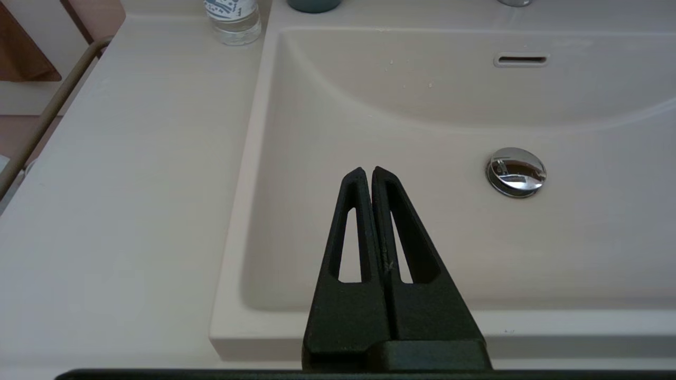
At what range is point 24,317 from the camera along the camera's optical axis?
0.270 metres

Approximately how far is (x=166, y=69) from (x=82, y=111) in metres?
0.111

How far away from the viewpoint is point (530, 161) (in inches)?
16.95

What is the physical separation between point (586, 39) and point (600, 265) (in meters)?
0.267

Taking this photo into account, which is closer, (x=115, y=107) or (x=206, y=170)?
(x=206, y=170)

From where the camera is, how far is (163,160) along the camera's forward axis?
35.7cm

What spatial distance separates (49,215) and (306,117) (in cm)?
27.7

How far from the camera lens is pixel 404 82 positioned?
443 millimetres

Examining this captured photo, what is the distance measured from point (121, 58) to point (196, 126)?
180 mm

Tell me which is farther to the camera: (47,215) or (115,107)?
(115,107)

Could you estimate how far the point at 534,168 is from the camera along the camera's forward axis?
42.5 centimetres

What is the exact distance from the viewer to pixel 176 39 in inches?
18.87

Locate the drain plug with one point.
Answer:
[516, 171]

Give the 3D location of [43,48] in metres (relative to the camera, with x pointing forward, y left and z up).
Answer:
(0.585, 0.515, 0.255)

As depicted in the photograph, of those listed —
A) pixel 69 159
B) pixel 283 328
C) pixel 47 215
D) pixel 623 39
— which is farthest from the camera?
pixel 623 39

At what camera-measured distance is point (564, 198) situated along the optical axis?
412 mm

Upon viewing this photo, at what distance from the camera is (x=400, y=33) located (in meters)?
0.405

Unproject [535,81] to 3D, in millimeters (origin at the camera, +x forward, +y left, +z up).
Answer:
(437, -254, 148)
